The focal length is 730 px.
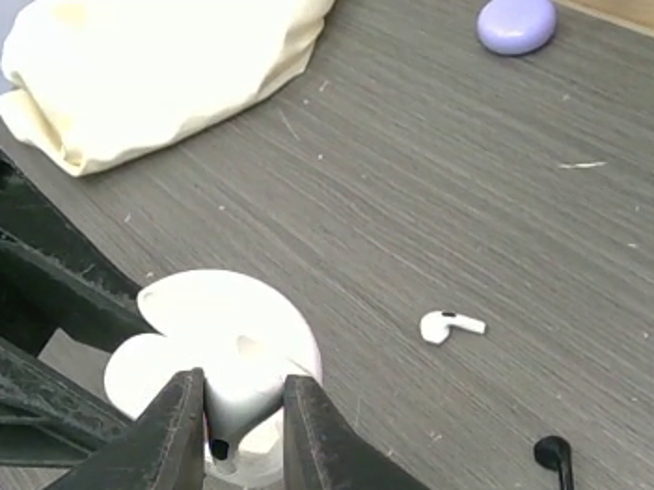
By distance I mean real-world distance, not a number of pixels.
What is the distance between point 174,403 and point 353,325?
29.2 centimetres

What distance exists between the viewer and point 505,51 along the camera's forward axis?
499 millimetres

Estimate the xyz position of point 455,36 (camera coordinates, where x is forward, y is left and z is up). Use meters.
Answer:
(0.530, -0.088, 0.143)

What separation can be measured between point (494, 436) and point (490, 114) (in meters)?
0.215

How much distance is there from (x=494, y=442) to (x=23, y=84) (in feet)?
1.298

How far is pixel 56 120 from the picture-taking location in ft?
1.670

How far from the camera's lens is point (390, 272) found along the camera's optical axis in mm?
425

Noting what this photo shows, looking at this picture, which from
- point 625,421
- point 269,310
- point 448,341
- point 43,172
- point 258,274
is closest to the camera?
point 269,310

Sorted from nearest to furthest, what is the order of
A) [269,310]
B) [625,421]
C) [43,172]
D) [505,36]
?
[269,310]
[625,421]
[505,36]
[43,172]

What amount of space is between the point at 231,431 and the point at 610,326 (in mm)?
283

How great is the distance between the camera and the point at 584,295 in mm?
390

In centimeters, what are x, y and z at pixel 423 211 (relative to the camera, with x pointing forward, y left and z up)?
(44.5, -5.6, 1.9)

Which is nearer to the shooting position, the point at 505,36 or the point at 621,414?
the point at 621,414

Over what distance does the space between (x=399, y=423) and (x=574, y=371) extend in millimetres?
89

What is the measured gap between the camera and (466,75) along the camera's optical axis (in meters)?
0.505

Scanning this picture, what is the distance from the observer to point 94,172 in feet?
1.724

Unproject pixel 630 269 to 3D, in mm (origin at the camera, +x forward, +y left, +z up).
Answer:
(393, -156, -13)

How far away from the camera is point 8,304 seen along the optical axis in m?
0.207

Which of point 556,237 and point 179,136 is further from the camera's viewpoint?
point 179,136

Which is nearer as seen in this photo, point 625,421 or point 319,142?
point 625,421

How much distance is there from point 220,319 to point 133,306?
29 millimetres

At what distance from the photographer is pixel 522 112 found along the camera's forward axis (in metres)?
0.474

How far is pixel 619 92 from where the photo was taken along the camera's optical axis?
46.6 centimetres
